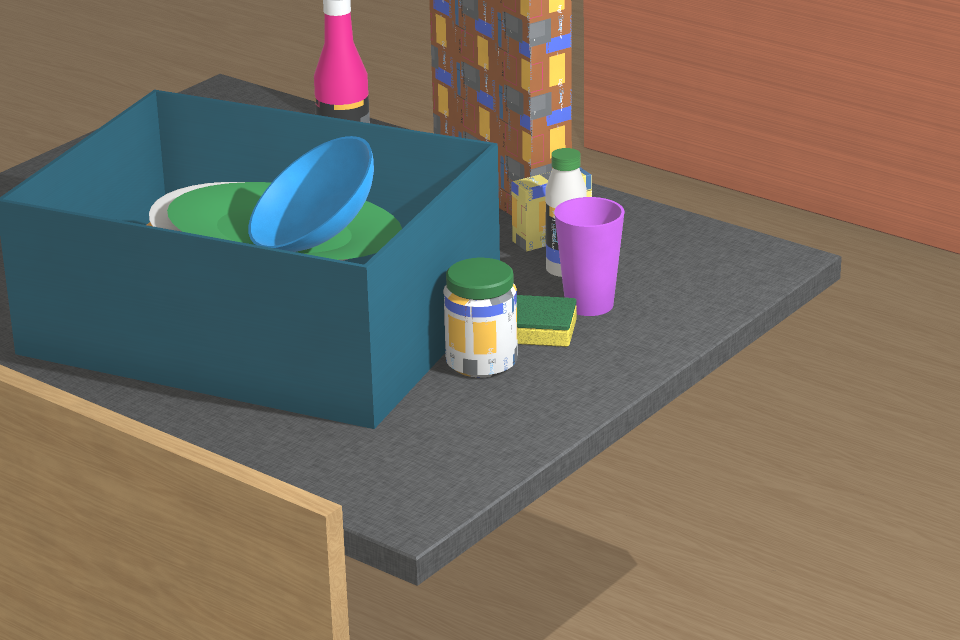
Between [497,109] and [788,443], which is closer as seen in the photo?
[497,109]

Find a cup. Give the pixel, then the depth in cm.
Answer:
[589,251], 240.6 cm

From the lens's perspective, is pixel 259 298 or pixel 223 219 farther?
pixel 223 219

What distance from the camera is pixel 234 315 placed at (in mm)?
2265

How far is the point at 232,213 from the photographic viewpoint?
241.8 centimetres

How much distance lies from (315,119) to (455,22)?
244 mm

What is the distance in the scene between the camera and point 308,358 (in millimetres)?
2251

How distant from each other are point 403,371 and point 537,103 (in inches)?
16.33

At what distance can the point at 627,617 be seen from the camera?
10.628 ft

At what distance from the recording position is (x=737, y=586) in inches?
129.89

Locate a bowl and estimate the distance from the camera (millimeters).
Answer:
(314,196), 2381 millimeters

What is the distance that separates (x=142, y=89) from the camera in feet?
16.202

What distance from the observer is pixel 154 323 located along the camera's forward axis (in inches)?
90.93

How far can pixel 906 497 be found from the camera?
137.47 inches

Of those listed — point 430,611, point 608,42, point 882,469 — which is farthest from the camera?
point 608,42

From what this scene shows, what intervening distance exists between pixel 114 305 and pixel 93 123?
252.9 cm

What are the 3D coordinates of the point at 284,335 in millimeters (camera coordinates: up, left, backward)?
(-15, 183, -2251)

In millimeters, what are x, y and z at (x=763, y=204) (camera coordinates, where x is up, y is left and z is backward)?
(211, -518, -4385)

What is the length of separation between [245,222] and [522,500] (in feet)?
1.437
